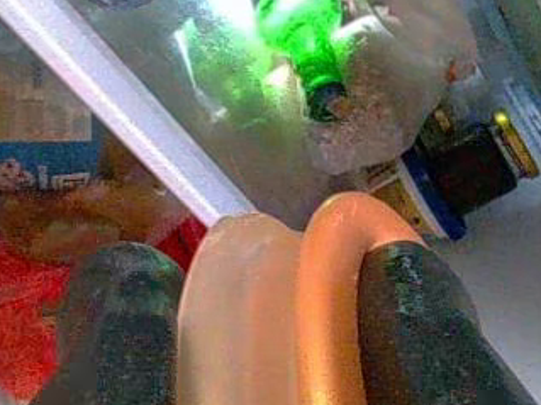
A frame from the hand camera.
Of the two, point (487, 209) and point (438, 348), the one nearest the camera is point (438, 348).
Of the two, point (389, 341) and point (109, 121), the one nearest the camera is point (389, 341).
Of the two, point (138, 287) and point (282, 151), the one nearest the camera is point (138, 287).
The distance separating point (389, 341) and point (282, 151) is roughly 47 cm.
The image puts point (536, 171) at a depth of 56 cm.
